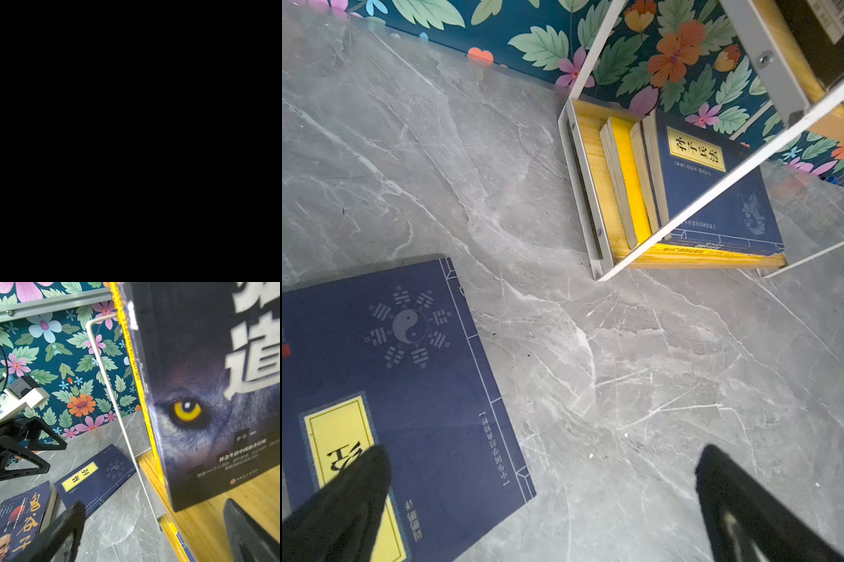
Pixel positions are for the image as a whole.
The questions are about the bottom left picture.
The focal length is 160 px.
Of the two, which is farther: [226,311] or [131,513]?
[131,513]

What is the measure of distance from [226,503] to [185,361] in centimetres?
8.0

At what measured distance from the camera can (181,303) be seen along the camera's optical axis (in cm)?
6.6

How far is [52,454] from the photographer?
1.917ft

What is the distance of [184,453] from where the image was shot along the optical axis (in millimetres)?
114

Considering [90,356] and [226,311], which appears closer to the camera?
[226,311]

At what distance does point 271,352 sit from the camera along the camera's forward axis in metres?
0.088

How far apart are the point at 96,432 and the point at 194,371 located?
0.573 m

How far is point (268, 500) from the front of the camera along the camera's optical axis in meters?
0.141

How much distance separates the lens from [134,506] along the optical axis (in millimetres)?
381

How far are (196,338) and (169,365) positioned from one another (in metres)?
0.017

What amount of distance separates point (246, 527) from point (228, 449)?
0.204ft

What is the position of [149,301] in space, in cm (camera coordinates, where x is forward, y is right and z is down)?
(6.3, 0.4, -4.6)

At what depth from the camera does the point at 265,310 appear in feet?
0.244

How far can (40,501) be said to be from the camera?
419mm

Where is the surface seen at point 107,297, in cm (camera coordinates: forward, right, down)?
(47.4, -9.5, -35.2)

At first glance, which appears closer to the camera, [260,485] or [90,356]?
[260,485]
